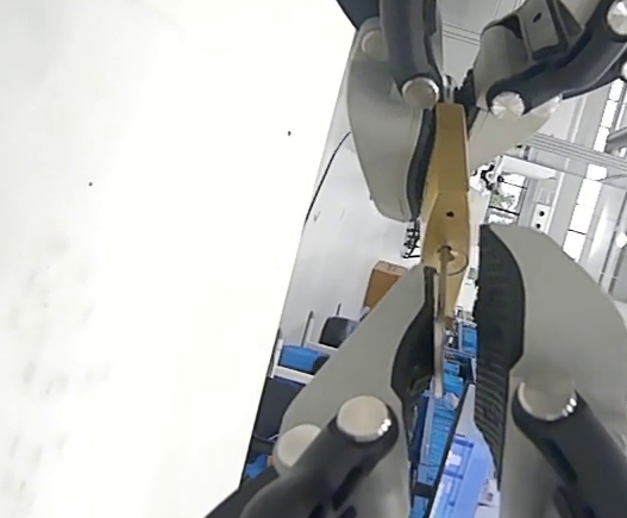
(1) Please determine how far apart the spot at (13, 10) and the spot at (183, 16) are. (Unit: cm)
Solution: approximately 9.0 cm
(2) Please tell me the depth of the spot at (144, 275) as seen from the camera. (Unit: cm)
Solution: approximately 29.5 cm
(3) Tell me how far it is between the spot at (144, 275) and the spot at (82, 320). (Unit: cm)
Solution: approximately 4.3 cm
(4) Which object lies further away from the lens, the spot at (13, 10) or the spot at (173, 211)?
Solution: the spot at (173, 211)
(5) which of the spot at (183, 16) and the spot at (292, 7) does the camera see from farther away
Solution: the spot at (292, 7)
